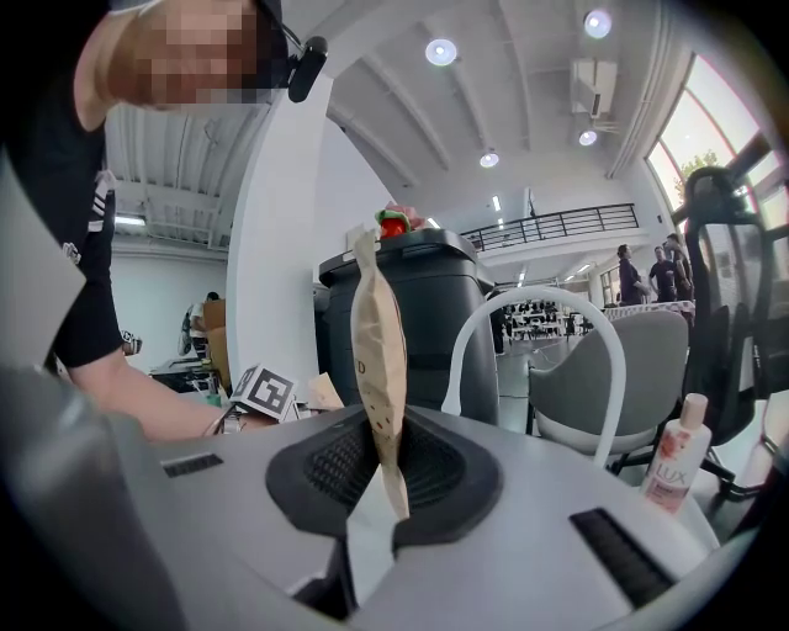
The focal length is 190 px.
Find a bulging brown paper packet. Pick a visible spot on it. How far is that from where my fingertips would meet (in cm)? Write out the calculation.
Where the fingertips would meet: at (381, 398), depth ≈ 10.7 cm
Bulging brown paper packet: at (376, 329), depth ≈ 8.4 cm
Ahead = object depth − fingertip depth = 8.4 − 10.7 = -2.3 cm
Right of the fingertips ≈ -0.1 cm
Down from the fingertips ≈ -4.5 cm
Total distance = √(ahead² + right² + down²) = √((-2.3)² + (-0.1)² + (-4.5)²) = 5.1 cm
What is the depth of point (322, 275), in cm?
58.6
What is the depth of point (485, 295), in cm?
50.6
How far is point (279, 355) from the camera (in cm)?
47.6
